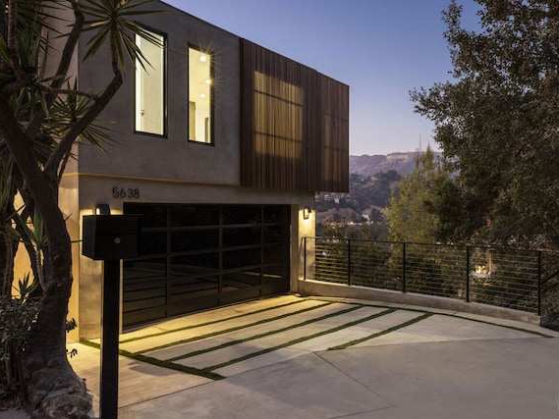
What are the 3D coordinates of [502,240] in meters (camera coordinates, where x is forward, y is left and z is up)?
(11.79, -5.76, -0.81)

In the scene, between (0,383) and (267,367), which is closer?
(0,383)

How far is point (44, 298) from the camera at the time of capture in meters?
3.98

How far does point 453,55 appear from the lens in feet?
34.9

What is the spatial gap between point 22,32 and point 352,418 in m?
4.80

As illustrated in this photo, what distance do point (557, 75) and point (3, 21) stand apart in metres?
8.67

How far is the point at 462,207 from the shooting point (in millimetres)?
12247

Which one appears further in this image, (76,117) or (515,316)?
(515,316)

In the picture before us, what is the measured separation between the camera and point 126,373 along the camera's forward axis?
531cm

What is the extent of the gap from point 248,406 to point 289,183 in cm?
690

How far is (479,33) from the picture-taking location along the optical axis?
10.0 metres

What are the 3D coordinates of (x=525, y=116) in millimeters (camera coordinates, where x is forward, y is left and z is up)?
(9220, -4971, 1889)

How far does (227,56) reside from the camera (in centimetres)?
916

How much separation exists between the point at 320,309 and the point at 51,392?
236 inches

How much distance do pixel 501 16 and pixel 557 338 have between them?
6.41 meters

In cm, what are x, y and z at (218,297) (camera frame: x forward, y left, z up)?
(940, 123, -179)

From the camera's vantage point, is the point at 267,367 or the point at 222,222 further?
the point at 222,222

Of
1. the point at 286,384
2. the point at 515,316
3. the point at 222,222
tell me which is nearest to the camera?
the point at 286,384

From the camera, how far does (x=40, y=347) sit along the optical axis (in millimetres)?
3950

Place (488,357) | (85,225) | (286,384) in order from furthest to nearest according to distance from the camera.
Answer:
(488,357), (286,384), (85,225)

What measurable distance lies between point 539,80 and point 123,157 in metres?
7.96

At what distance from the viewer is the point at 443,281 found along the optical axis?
49.3 ft

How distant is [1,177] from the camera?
4.27 metres
